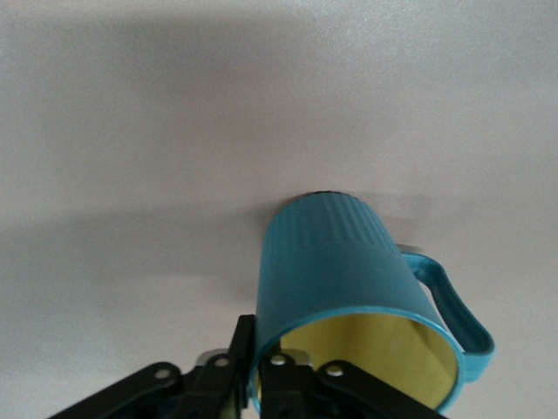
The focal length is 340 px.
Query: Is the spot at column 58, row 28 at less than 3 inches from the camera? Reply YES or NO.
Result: NO
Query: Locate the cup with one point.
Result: column 348, row 292
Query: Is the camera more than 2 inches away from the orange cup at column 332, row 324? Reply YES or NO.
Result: No orange cup in view
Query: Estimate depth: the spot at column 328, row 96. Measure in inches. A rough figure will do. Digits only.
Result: 7
